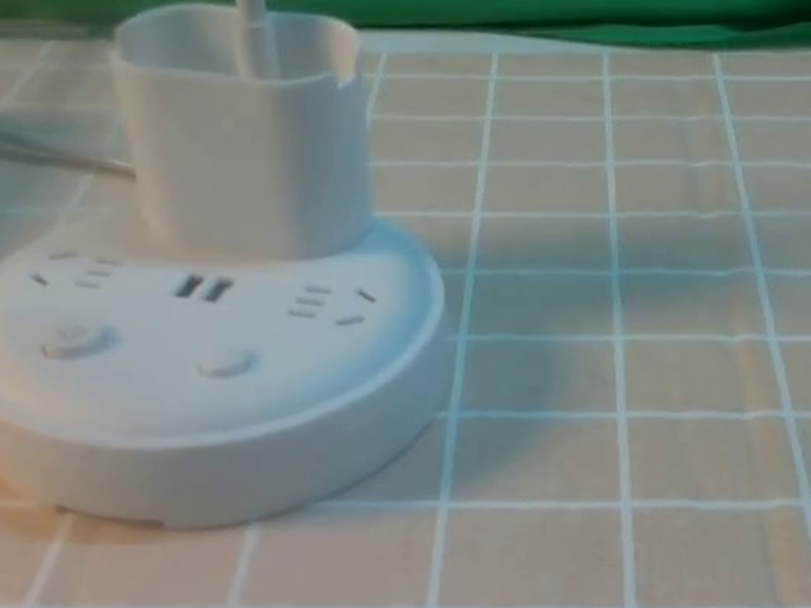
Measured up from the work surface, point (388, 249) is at 3.0 cm.
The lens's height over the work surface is 24.5 cm.
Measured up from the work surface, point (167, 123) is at 7.0 cm.
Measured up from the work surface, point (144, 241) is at 3.0 cm.
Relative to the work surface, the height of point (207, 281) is 3.1 cm.
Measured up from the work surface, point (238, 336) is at 3.1 cm.
